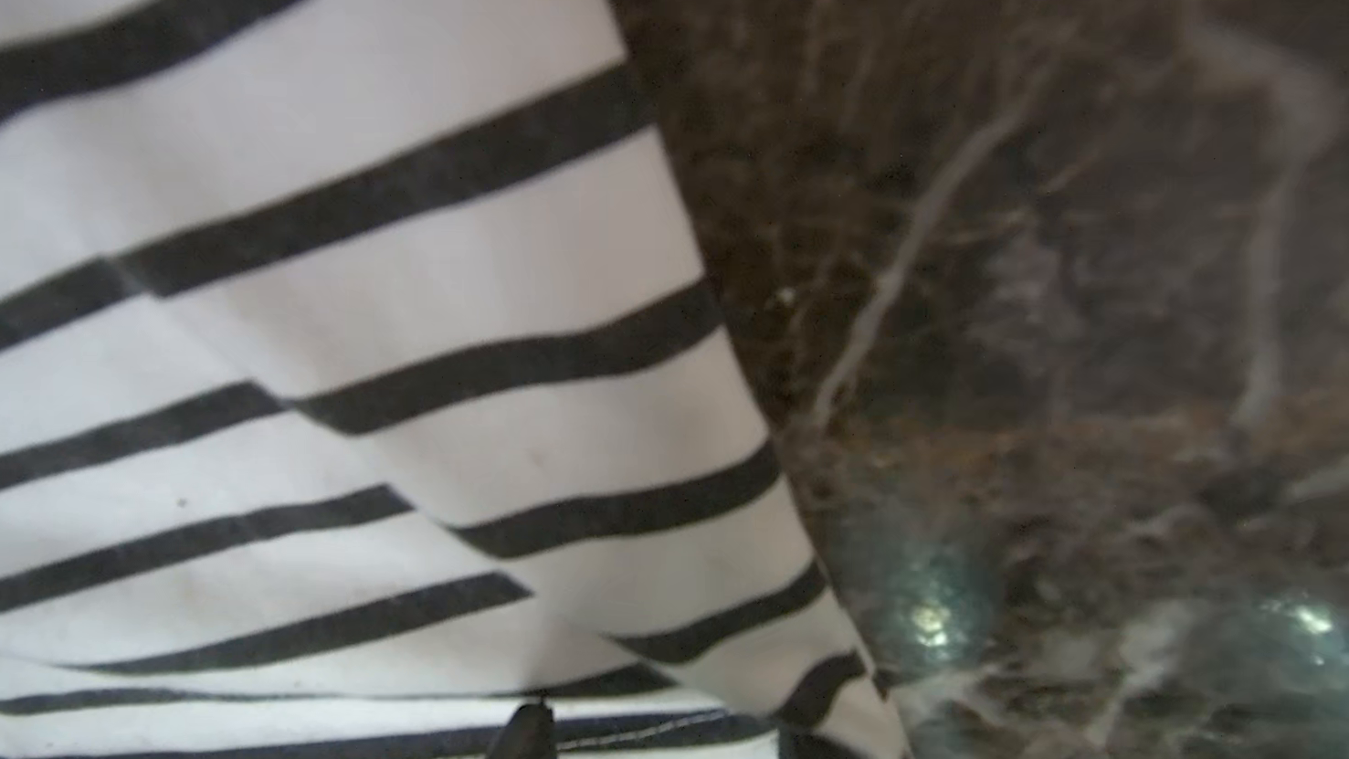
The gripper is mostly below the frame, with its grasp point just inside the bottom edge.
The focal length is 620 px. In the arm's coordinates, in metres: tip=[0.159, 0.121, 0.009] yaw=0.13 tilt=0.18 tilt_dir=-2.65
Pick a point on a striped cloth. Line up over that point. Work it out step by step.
Striped cloth: pixel (152, 371)
Going straight down, the gripper lands at: (672, 707)
Error right in the picture ≈ -0.058 m
Error up in the picture ≈ 0.058 m
Picture right, in the arm's axes = (cos(yaw), sin(yaw)) = (cos(0.13), sin(0.13)) = (0.992, 0.130)
Picture up, in the arm's axes = (-sin(yaw), cos(yaw)) = (-0.130, 0.992)
Move = error right · picture right + error up · picture up = -0.058 · (0.992, 0.130) + 0.058 · (-0.130, 0.992) = (-0.065, 0.050) m
Goal = tip + move = (0.159, 0.121) + (-0.065, 0.050) = (0.094, 0.171) m
Distance to move = √((-0.065)² + 0.050²) = 0.082 m
Lined up before the move (within 0.02 m)? 0.082 ≥ 0.02, so no
